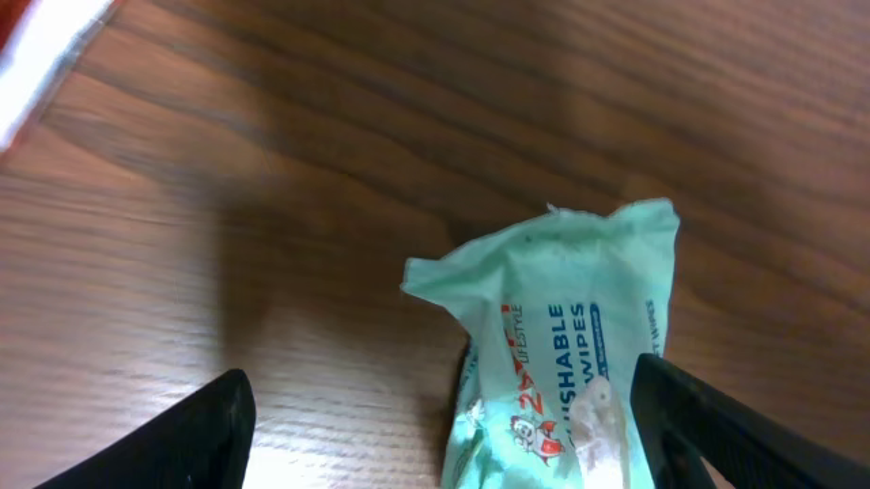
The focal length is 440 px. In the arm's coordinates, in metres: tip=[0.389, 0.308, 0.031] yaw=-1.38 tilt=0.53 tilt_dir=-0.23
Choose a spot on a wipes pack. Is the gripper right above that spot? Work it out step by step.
Wipes pack: pixel (553, 287)
Where the gripper would land: (402, 366)
Offset right in the image ≈ 0.037 m
Offset up in the image ≈ 0.024 m
Image right, in the arm's axes = (cos(yaw), sin(yaw)) = (cos(-1.38), sin(-1.38)) = (0.190, -0.982)
Image up, in the arm's axes = (-sin(yaw), cos(yaw)) = (0.982, 0.190)
Move = offset right × image right + offset up × image up = 0.037 × (0.190, -0.982) + 0.024 × (0.982, 0.190) = (0.031, -0.032) m
Target = tip + move = (0.389, 0.308) + (0.031, -0.032) = (0.420, 0.276) m
Distance to move = √(0.031² + (-0.032)²) = 0.045 m
Lined up (within 0.02 m)? 0.045 ≥ 0.02, so no
